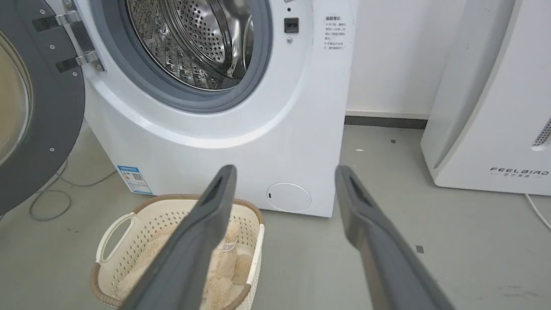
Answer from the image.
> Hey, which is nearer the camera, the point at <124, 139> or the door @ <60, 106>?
The door @ <60, 106> is closest.
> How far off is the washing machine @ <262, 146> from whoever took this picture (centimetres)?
The depth is 53.1cm.
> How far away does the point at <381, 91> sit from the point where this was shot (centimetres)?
Estimated at 90.3cm.
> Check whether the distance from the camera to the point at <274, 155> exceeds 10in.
yes
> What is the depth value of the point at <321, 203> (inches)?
23.9in from the camera.
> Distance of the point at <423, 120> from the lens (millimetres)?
The depth is 937mm.
